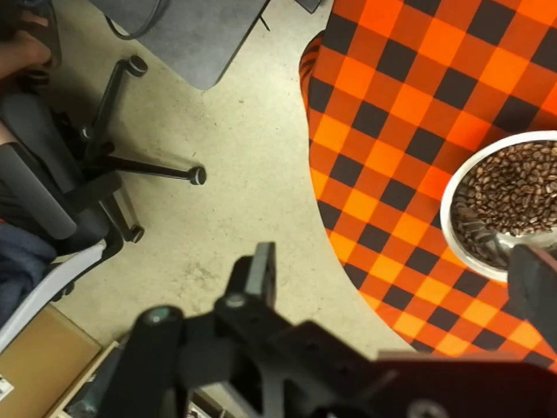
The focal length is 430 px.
depth from camera for the tabletop at (x=379, y=151)
Report lengths in m. If it isn't there, say 'unknown'.

0.57

Work out how far the spot at (x=125, y=71) is from the camera's viewpoint. Report lengths in m.

1.42

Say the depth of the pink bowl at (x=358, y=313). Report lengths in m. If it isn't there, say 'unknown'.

unknown

I want the one farther from the camera, the spot at (x=302, y=306) or the spot at (x=167, y=105).

spot at (x=302, y=306)

